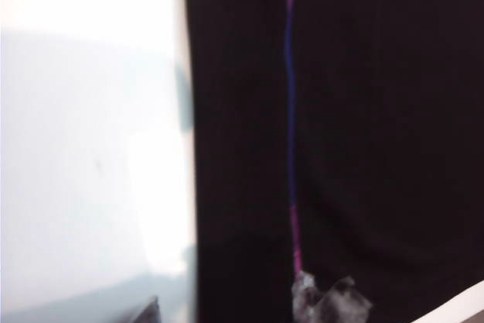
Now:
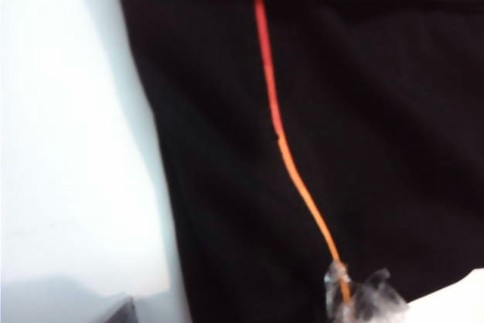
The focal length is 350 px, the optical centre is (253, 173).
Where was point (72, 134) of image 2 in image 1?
out of view
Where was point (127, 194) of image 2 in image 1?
[151, 23]
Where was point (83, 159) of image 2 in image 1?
out of view
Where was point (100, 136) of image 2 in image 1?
out of view
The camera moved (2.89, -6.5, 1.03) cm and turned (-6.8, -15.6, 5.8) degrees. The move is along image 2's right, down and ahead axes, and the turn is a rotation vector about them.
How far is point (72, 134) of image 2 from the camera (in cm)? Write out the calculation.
Same point in image 1: out of view, so can't triangulate
Estimated depth ≈ 9.4 cm
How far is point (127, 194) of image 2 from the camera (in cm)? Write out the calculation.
Same point in image 1: (151, 23)
Lens distortion: small
With the camera's turn undone = (151, 23) rotated by (6.8, 15.6, -5.8) degrees = (229, -14)
Disparity in y = -14 - 194 = -208 px
Pixels from centre = -14 - 173 = -187 px
Depth = (focal length * move down - pixels from centre * move ahead) / disparity = (350 * (-6.5) - (-187) * 1.03) / (-208) = (-2275 - (-192.61)) / (-208) = -2082.39 / (-208) = 10.0 cm
